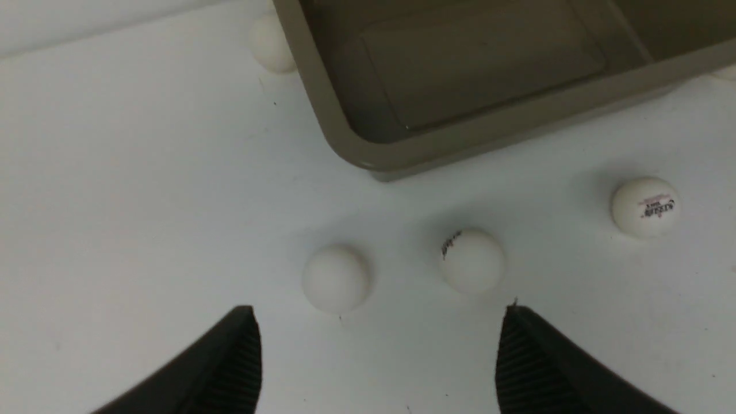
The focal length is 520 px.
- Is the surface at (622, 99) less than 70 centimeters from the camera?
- yep
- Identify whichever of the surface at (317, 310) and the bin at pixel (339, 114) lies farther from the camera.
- the surface at (317, 310)
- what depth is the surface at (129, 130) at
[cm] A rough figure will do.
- approx. 37 centimeters
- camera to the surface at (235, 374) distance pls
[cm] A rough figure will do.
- approx. 10 centimeters
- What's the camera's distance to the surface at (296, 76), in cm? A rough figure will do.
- approx. 40 centimeters
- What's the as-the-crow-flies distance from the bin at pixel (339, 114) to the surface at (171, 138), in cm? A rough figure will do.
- approx. 16 centimeters
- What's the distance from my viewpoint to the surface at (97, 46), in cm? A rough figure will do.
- approx. 40 centimeters
